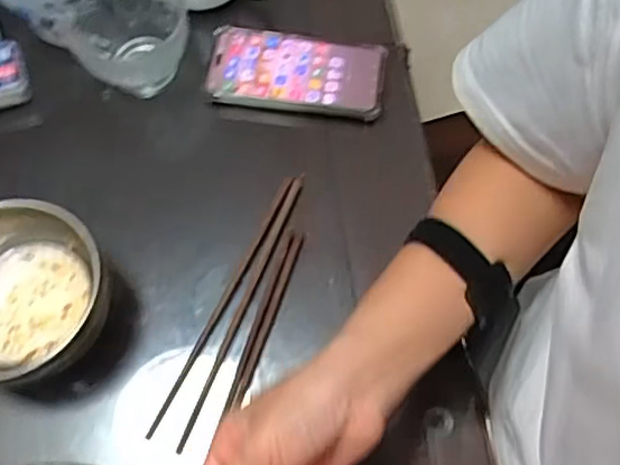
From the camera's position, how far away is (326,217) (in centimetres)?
65.6

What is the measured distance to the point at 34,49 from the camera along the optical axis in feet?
2.240

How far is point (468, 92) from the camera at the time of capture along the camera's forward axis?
1.298 feet

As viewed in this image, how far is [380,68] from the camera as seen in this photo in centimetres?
64.5

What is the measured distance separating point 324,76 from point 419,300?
0.319 meters

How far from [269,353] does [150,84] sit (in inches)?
10.69

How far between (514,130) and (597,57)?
92 millimetres

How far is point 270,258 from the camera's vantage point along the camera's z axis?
58.6 centimetres

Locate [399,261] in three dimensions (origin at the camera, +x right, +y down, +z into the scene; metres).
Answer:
(0.053, 0.017, 0.405)

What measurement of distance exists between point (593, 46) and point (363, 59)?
0.386m

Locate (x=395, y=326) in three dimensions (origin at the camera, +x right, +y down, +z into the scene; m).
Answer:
(0.049, 0.054, 0.390)

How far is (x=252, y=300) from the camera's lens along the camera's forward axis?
57.3 centimetres

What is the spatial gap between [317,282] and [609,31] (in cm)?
34.7

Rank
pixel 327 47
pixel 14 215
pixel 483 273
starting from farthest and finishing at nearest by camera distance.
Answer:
1. pixel 327 47
2. pixel 14 215
3. pixel 483 273

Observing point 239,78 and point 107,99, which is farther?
point 107,99

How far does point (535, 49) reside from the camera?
1.086 feet

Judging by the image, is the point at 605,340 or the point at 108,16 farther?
the point at 108,16

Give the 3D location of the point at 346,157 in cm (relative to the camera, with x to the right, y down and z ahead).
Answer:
(3.6, -7.2, 65.5)

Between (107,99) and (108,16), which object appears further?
(107,99)

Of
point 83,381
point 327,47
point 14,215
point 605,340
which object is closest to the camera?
point 605,340

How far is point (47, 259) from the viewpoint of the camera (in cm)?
55.0

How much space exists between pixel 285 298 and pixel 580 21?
1.129 feet

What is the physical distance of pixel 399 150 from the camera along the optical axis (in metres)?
0.652
